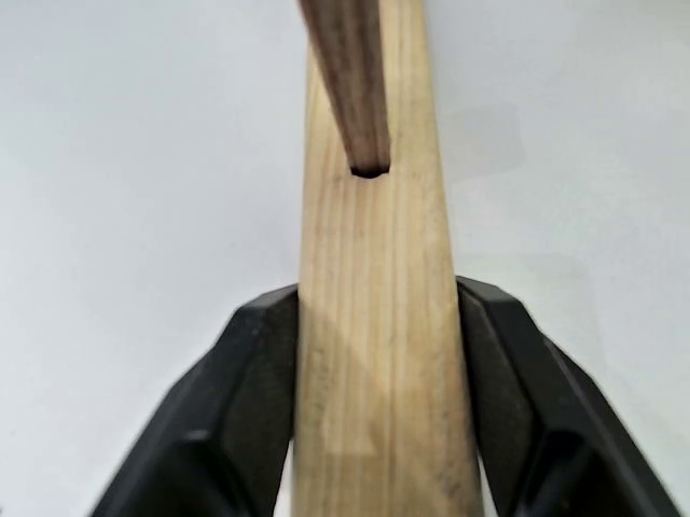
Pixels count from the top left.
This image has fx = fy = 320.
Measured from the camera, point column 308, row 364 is eight centimetres away.
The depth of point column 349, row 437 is seven centimetres.
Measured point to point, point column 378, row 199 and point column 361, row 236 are one centimetre apart.
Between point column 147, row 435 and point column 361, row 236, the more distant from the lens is point column 361, row 236.
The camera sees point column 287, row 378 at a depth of seven centimetres.
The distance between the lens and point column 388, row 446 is seven centimetres.
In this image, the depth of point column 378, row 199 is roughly nine centimetres.
